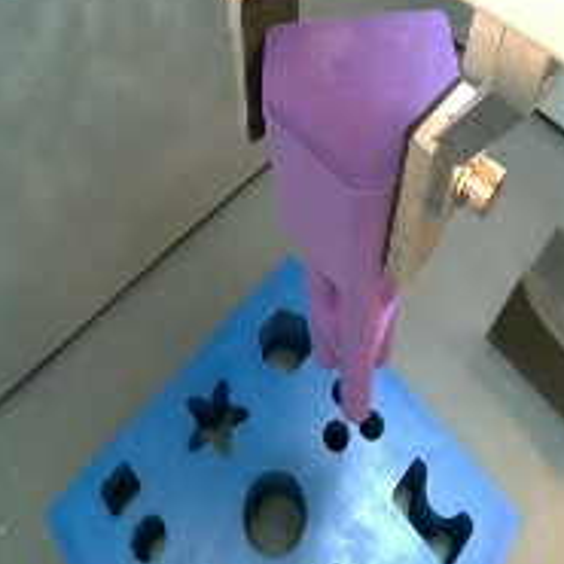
1. Pick the nearer of the spot at pixel 556,291 and the spot at pixel 333,477. Answer in JSON.
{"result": "spot at pixel 333,477"}
2. Pick the nearer of the spot at pixel 425,507 and the spot at pixel 205,263. Answer in JSON.
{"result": "spot at pixel 425,507"}
3. Pick the nearer of the spot at pixel 342,123 and the blue block at 211,522. Answer in JSON.
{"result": "spot at pixel 342,123"}
4. Pick the nearer of the spot at pixel 413,355 and the spot at pixel 422,480. Answer in JSON.
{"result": "spot at pixel 422,480"}
5. What's the straight distance from the blue block at 211,522 over to the spot at pixel 342,123, in cm? Answer in JSON.
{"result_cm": 24.4}
